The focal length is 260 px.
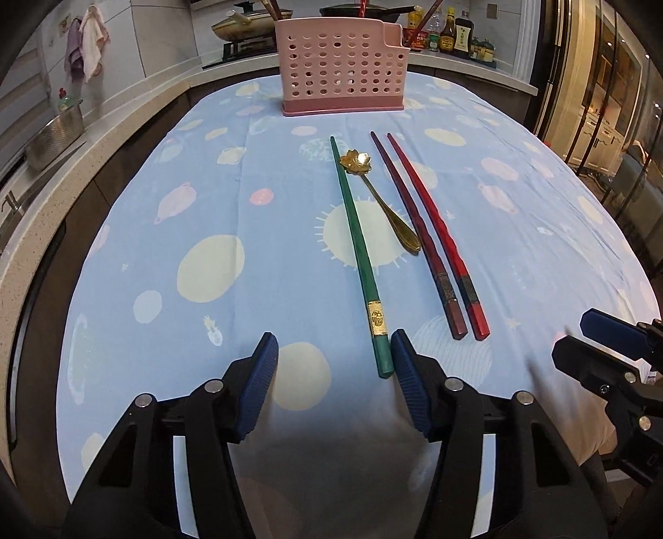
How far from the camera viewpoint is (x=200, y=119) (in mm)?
338

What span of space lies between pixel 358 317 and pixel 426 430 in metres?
0.074

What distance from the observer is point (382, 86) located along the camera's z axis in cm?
29.4

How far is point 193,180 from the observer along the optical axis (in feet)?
0.717

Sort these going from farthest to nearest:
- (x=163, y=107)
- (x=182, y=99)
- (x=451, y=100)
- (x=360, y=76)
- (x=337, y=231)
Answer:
(x=182, y=99) → (x=163, y=107) → (x=451, y=100) → (x=360, y=76) → (x=337, y=231)

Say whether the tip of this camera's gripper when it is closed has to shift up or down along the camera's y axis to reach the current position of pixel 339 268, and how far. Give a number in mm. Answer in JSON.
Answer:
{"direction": "up", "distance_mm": 35}

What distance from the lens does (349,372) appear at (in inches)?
4.56

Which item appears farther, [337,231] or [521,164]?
[521,164]

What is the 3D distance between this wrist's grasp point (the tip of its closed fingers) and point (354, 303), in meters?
0.022

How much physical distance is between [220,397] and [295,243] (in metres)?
0.113

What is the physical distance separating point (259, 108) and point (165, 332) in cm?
36.4

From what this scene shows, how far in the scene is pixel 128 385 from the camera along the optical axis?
10.4 centimetres

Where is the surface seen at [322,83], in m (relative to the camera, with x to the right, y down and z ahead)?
(-0.013, -0.252, 0.280)

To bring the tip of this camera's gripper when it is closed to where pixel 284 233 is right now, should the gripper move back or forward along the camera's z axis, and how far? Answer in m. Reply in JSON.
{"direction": "forward", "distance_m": 0.040}

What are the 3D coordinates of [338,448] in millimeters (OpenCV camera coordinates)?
(3, 80, 94)

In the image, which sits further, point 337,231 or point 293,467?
point 337,231

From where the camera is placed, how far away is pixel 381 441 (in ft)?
0.312

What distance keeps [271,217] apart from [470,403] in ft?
0.548

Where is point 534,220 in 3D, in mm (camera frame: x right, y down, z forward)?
(189, -45, 181)

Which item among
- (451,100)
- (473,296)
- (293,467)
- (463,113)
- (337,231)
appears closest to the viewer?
(293,467)

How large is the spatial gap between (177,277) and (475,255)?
0.672ft

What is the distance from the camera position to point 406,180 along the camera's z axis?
0.206 m

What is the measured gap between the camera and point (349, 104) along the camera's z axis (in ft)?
1.013

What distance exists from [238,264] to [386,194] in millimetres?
124

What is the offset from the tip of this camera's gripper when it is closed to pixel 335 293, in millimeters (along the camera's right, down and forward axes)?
(2, -21, 12)

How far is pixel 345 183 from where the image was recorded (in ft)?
0.656
